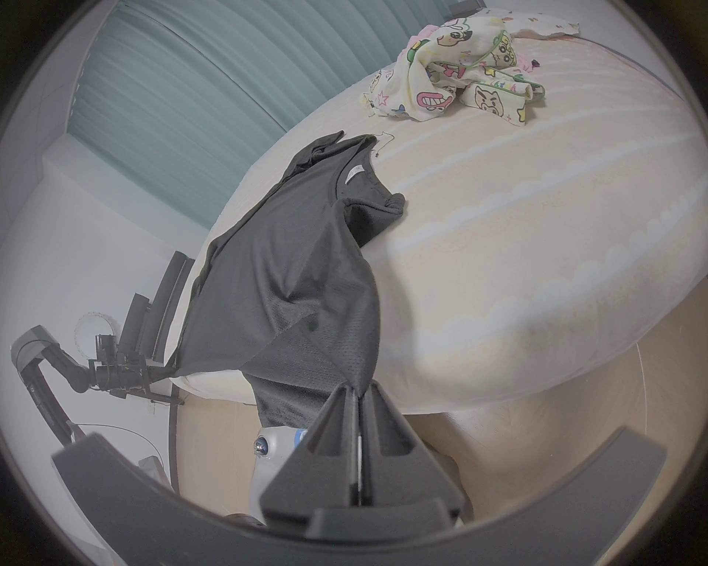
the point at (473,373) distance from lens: 9.1 cm.
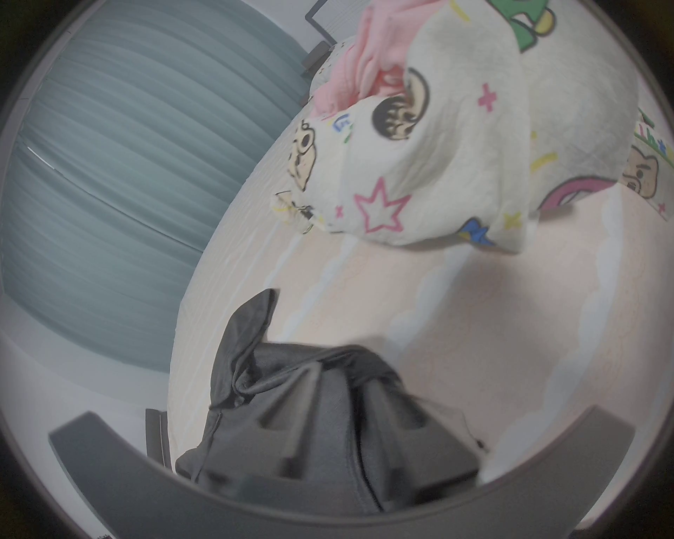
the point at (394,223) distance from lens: 7.2 cm.
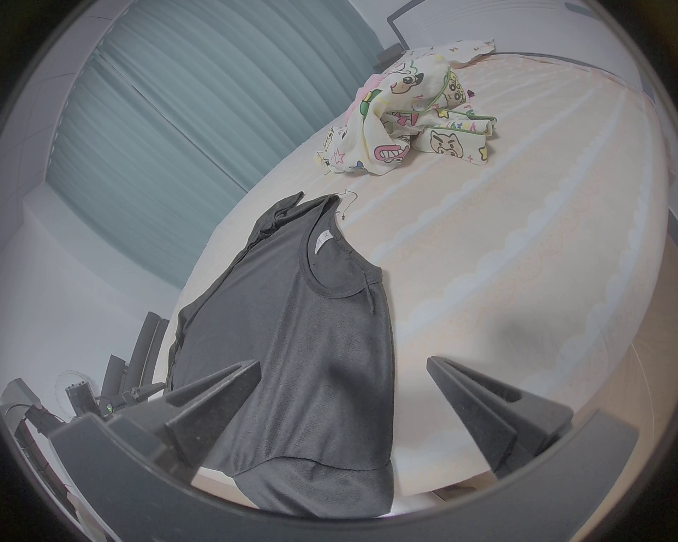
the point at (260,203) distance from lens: 61.9 cm.
